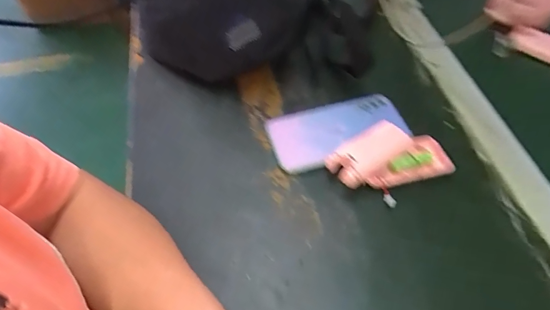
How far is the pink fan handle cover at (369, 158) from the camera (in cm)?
39.7
